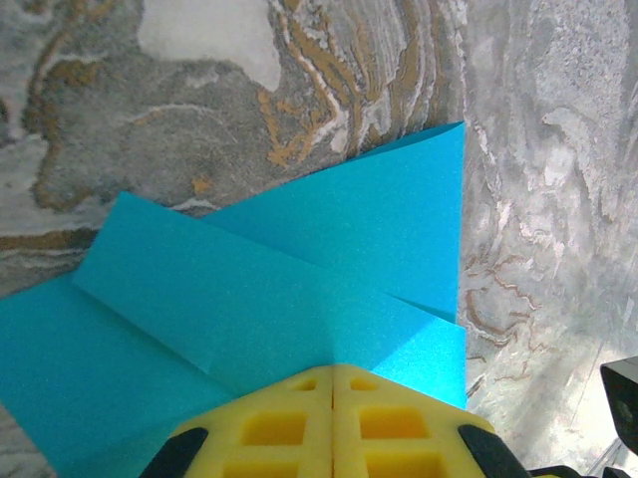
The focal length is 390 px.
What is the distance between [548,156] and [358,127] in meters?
0.092

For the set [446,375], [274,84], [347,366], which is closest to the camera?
[274,84]

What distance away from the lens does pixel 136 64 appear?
0.050 meters

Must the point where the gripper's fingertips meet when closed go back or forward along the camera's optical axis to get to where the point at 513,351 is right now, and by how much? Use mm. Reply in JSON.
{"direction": "forward", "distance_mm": 75}

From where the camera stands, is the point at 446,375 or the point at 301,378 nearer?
the point at 301,378

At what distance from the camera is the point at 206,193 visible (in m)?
0.061

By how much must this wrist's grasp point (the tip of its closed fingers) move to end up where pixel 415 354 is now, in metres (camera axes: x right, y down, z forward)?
(0.024, -0.004, 0.014)

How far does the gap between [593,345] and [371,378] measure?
0.254 meters

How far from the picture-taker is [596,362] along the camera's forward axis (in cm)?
28.6

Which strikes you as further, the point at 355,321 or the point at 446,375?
the point at 446,375

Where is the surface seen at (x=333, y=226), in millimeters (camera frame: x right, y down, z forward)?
(2, -3, 78)

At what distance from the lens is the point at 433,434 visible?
61 mm

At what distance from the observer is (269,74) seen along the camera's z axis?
0.062 meters

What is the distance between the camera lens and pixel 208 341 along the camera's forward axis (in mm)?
68

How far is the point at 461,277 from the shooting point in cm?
12.0

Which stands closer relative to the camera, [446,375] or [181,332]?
[181,332]

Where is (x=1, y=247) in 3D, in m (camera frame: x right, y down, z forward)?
(-0.039, 0.001, 0.047)

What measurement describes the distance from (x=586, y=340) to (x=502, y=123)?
0.203 m

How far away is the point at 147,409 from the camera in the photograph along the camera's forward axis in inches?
2.58

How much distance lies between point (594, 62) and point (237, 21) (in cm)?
13.7

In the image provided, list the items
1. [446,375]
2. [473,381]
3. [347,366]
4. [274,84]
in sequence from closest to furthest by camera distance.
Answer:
[274,84], [347,366], [446,375], [473,381]

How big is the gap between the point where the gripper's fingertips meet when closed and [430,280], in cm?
3.7

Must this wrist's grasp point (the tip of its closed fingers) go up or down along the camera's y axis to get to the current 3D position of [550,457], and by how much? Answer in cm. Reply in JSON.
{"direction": "down", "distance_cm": 12.3}

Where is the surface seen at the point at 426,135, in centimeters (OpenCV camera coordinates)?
(2.3, -2.3, 8.7)

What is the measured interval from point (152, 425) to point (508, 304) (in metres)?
0.131

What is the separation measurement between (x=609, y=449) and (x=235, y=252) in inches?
23.86

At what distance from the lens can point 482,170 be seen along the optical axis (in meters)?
0.110
